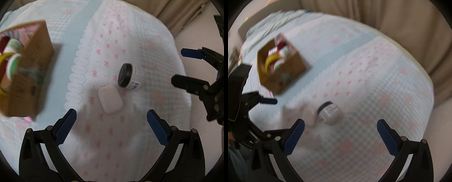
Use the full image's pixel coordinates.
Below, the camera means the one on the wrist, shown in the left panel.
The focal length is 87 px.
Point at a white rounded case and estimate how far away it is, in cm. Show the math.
Pixel: (110, 102)
Opposite edges: (100, 103), (120, 95)
Size in pixels = sqrt((120 - 100)^2 + (103 - 95)^2) = 22 px
Real size ≈ 5.0 cm
Distance from the camera = focal length * real size / size in pixels = 87 * 5.0 / 22 = 19.8 cm
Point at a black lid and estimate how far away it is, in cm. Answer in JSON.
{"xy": [126, 76], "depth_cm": 17.6}
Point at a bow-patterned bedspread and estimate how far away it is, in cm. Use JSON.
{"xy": [112, 140], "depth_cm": 19.0}
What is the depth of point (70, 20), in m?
0.250
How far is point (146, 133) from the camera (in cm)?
22.2
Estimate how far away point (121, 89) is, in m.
0.236
